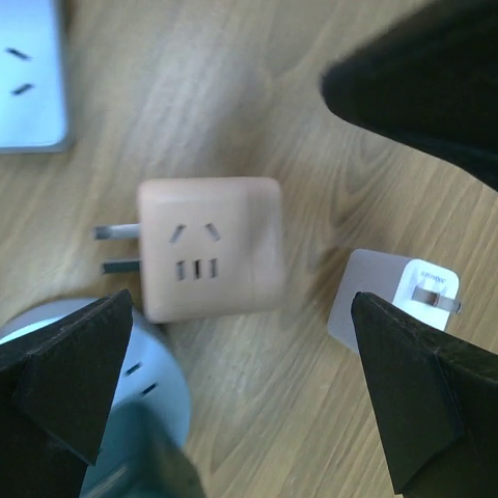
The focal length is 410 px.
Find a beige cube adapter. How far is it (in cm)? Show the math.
Pixel: (210, 232)
Opposite edges: (187, 179), (194, 318)
Span in the image = √((194 - 187)² + (318 - 179)²) = 139 px
True span ≈ 5.5 cm
Depth = focal length · true span / span in the image = 410 · 5.5 / 139 = 16.2 cm
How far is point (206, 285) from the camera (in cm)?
16.0
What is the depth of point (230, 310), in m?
0.17
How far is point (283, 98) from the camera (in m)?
0.22
